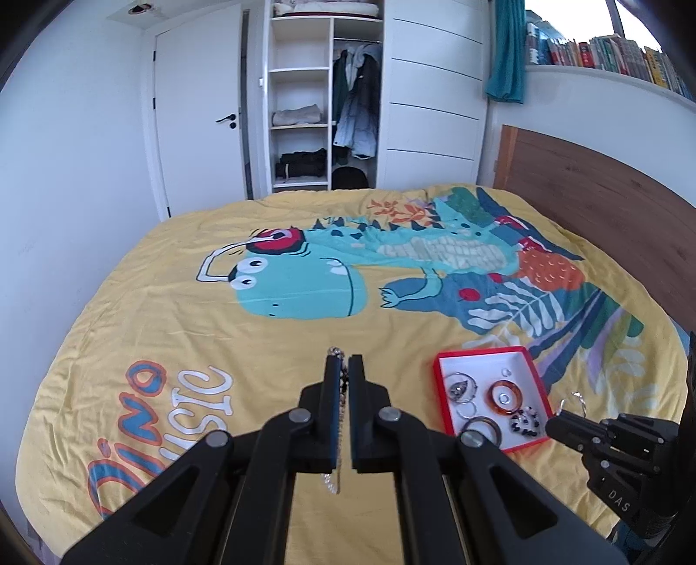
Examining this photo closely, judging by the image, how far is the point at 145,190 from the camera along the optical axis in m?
1.675

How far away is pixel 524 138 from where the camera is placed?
40.89 inches

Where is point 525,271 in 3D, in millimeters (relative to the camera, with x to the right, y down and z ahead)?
(580, -69, 714)

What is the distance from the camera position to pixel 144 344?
47.2 centimetres

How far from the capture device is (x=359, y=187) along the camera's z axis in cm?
193.4

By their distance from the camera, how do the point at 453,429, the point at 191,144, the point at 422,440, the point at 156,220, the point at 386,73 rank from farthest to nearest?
the point at 156,220, the point at 191,144, the point at 386,73, the point at 453,429, the point at 422,440

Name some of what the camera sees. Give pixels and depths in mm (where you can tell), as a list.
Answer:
- wooden headboard [609, 217]
- white door [195, 113]: 1441 mm
- box [439, 387]: 424 mm
- silver chain necklace [332, 486]
- yellow dinosaur bedspread [304, 330]: 540 mm

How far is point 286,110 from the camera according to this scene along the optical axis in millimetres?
1483

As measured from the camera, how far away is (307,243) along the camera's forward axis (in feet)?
2.703

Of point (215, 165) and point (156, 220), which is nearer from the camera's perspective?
point (215, 165)

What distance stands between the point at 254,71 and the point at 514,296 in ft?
6.856

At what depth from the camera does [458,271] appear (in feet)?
2.372

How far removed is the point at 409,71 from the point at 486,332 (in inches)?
59.75

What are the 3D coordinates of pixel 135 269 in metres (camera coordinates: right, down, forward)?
(-0.733, -0.082, 0.727)

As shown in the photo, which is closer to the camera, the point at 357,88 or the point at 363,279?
the point at 363,279

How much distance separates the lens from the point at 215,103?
140.6 cm

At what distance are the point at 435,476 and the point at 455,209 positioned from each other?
3.995 ft

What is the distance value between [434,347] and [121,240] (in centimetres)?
211.1
